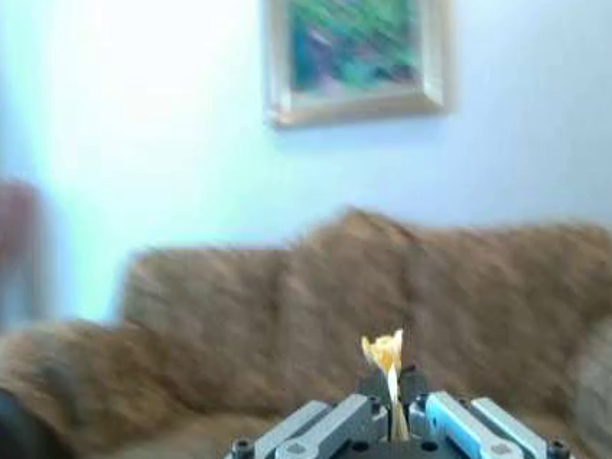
Q1. Distance of the surface at (235,124) relative to the surface at (139,62), in m? Digits only.
A1. 0.58

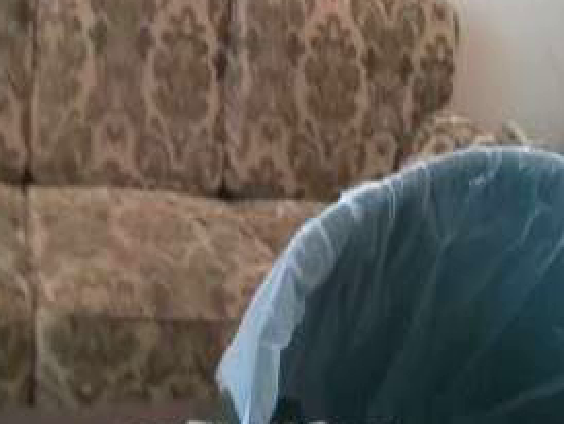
Q2. Distance of the surface at (521,112) relative to the surface at (64,252), in m? Digits only.
A2. 1.90

